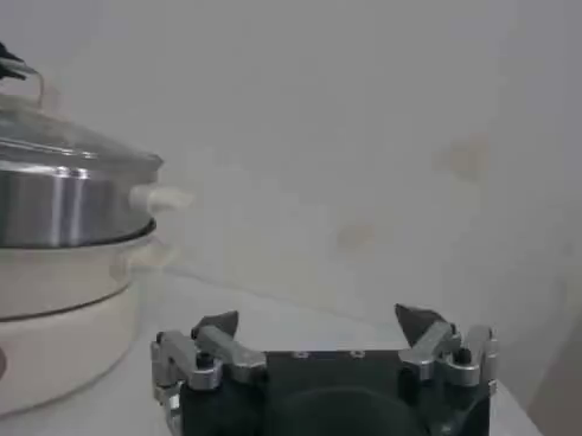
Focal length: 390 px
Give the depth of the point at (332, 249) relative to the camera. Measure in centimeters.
64.1 cm

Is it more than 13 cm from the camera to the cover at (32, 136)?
yes

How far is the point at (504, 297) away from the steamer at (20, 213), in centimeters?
65.6 cm

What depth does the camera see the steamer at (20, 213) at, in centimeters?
28.1 cm

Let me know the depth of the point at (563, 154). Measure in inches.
23.1 in

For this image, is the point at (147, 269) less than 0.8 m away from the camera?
yes

